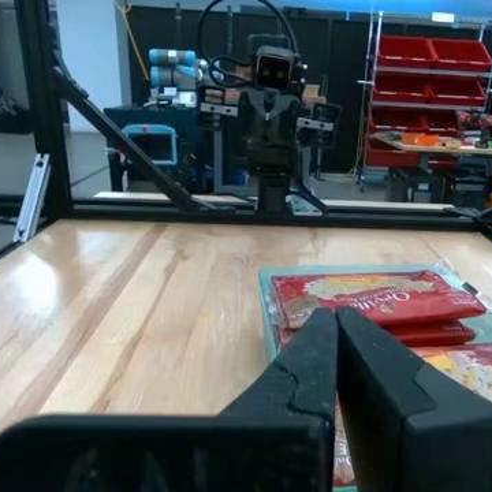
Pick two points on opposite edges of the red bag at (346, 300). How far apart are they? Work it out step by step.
Physical span ≈ 16.2 cm
Edge pixels: (278, 303), (474, 296)
Span in pixels = √((474 - 278)² + (303 - 296)²) = 196 px
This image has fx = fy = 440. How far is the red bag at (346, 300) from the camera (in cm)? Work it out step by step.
Distance from the camera = focal length × physical span / span in pixels = 440 × 16.2 / 196 = 36.4 cm
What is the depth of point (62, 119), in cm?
68.5
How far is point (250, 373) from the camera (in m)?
0.382
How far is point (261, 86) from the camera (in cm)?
57.5
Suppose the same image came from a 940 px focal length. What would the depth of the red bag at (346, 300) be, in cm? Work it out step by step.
Distance from the camera = focal length × physical span / span in pixels = 940 × 16.2 / 196 = 77.7 cm
